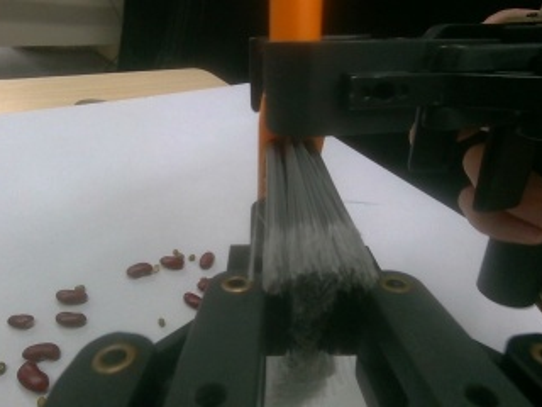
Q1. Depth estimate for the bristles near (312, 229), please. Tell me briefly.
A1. I'd estimate 7.7 cm.

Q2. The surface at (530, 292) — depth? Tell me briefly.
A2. Roughly 15.4 cm from the viewpoint.

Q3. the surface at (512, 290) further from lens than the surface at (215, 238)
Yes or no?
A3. no

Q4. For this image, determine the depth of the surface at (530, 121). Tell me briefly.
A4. Roughly 8.8 cm from the viewpoint.

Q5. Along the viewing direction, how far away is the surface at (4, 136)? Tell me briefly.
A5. The surface at (4, 136) sits about 29.4 cm away.

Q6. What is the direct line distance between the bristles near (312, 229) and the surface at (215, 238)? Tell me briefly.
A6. Estimated: 21.9 cm.

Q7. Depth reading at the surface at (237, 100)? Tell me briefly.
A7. Somewhere near 51.3 cm.

